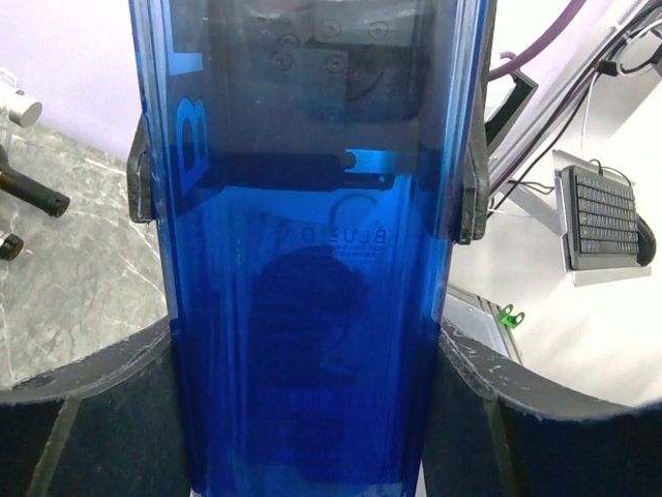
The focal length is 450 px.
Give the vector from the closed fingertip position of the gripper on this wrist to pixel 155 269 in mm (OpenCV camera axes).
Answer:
(-232, 10, 456)

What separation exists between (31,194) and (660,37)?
2.538 feet

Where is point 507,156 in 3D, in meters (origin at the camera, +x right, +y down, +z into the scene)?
(0.292, -0.151, 0.735)

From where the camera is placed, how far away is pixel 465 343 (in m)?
0.108

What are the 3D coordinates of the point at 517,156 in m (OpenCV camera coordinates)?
(0.306, -0.150, 0.729)

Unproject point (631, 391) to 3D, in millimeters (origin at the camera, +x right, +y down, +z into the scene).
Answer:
(843, 402, 1232)

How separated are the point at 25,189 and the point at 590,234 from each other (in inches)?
29.69

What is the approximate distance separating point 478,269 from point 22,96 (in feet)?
2.904

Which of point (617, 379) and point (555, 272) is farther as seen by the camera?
point (617, 379)

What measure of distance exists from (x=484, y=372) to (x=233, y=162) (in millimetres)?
64

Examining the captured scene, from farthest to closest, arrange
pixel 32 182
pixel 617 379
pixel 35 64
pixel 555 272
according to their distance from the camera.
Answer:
pixel 617 379 > pixel 555 272 > pixel 35 64 > pixel 32 182

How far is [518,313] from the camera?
1.065 m

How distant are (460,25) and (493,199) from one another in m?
0.775

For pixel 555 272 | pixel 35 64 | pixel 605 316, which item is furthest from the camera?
pixel 605 316

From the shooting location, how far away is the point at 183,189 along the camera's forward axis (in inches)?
3.49

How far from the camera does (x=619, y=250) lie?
0.734 m

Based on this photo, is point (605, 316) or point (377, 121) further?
point (605, 316)

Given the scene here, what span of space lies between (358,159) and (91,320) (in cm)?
50.7

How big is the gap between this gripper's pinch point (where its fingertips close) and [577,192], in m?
0.603

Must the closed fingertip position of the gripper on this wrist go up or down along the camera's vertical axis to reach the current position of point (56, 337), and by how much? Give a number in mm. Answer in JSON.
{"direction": "down", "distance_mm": 75}

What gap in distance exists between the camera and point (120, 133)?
75.0 cm

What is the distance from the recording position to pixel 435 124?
86 mm

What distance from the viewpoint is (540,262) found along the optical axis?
100.3 cm

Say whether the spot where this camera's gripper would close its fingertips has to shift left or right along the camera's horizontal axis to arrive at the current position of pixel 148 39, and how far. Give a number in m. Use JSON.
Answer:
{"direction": "left", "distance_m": 0.027}

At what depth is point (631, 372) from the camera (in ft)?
3.909

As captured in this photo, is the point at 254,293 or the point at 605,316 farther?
the point at 605,316

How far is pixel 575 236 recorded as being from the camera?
2.008 feet
